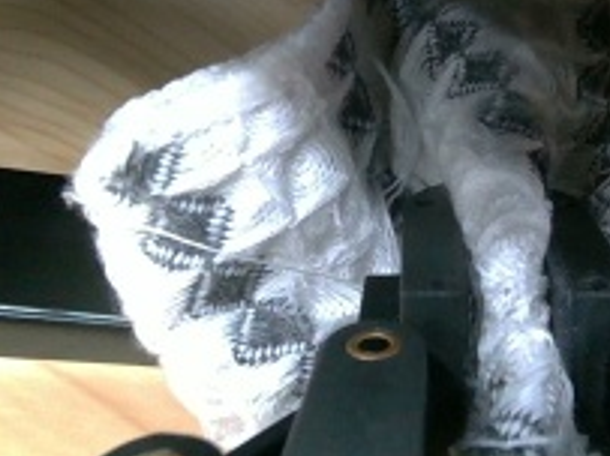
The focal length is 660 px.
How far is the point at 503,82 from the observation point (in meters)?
0.09

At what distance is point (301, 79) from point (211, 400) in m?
0.04

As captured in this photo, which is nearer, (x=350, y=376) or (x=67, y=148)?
(x=350, y=376)

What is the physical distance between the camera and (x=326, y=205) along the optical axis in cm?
9.5

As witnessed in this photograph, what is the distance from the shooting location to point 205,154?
87mm

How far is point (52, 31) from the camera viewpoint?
16.2 cm

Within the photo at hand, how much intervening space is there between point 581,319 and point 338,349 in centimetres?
2.8

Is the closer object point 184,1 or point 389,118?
point 389,118

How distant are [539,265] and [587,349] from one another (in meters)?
0.01

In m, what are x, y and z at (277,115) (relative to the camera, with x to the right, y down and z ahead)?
(-0.003, -0.015, 0.091)

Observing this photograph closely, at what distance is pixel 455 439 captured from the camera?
0.245ft

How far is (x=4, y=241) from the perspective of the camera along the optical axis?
0.13 m

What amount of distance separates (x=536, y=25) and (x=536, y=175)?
0.03 meters

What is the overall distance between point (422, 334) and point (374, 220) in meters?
0.03

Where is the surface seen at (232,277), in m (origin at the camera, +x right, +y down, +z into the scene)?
(-0.009, 0.006, 0.090)

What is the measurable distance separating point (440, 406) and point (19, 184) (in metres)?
0.09

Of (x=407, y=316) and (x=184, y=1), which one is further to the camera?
(x=184, y=1)

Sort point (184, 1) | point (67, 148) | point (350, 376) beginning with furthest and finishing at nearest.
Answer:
point (184, 1) > point (67, 148) > point (350, 376)

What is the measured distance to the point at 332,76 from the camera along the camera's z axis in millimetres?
97

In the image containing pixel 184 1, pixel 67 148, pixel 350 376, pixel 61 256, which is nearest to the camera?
pixel 350 376

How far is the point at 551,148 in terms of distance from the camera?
0.310 ft

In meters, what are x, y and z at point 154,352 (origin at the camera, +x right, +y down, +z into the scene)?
(-0.019, 0.016, 0.091)

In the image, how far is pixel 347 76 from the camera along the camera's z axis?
0.10m
